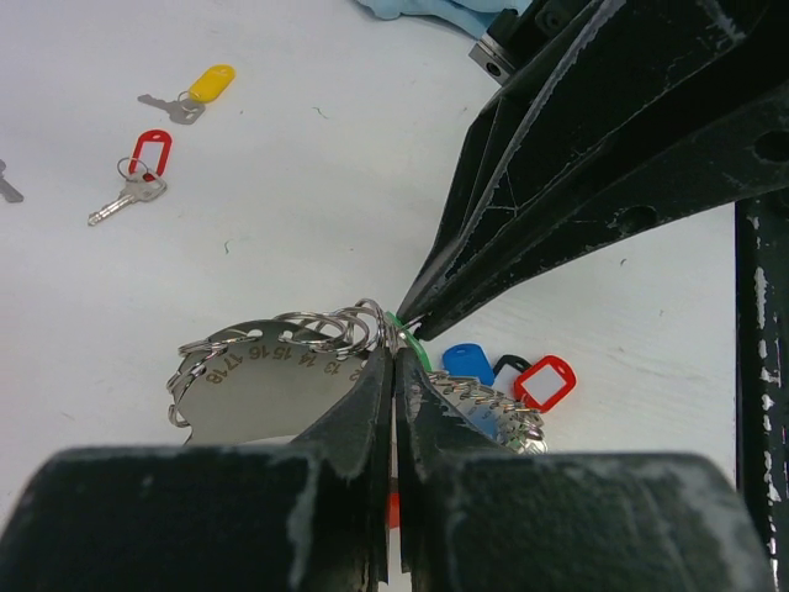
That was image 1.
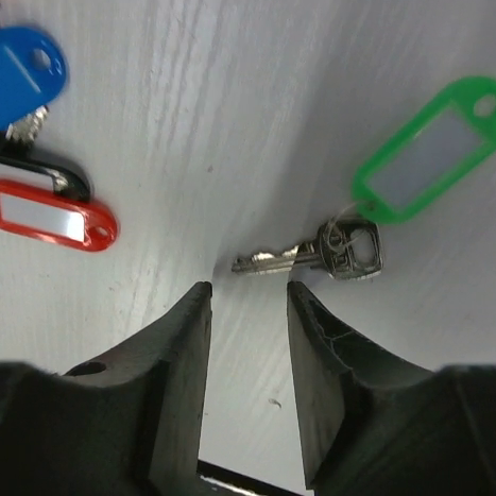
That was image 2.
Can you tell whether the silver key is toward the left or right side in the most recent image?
right

